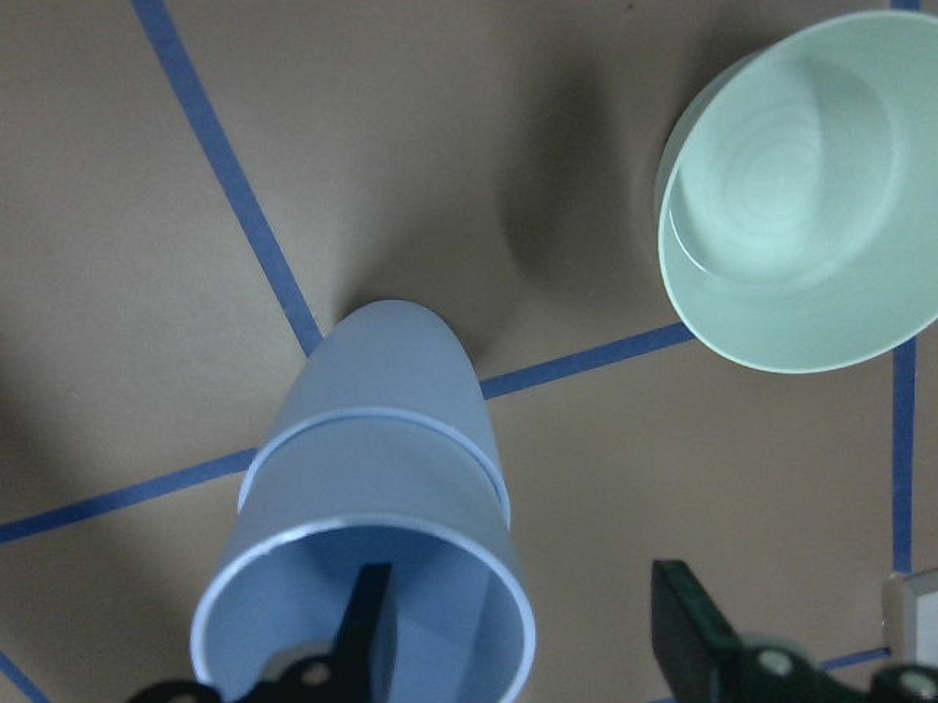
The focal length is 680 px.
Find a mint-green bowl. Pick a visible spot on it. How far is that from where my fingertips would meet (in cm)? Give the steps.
Where the fingertips would meet: at (522, 596), depth ≈ 16.0 cm
Mint-green bowl: at (799, 167), depth ≈ 25.5 cm
Forward = object depth - fingertip depth = 25.5 - 16.0 = 9.5 cm
Right of the fingertips ≈ 11.1 cm
Down from the fingertips ≈ -12.7 cm
Distance = √(forward² + right² + down²) = √(9.5² + 11.1² + (-12.7)²) = 19.4 cm
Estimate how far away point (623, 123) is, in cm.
24.6
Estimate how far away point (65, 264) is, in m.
0.262
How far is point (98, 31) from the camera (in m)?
0.225
